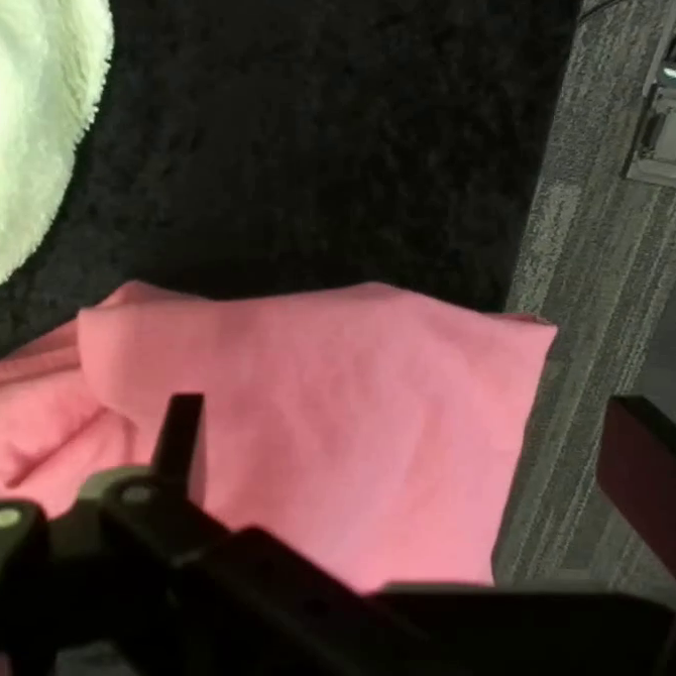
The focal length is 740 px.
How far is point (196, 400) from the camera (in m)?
0.152
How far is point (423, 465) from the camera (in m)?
0.237
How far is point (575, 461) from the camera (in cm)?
152.5
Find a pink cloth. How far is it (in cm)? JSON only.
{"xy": [364, 381], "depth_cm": 21.9}
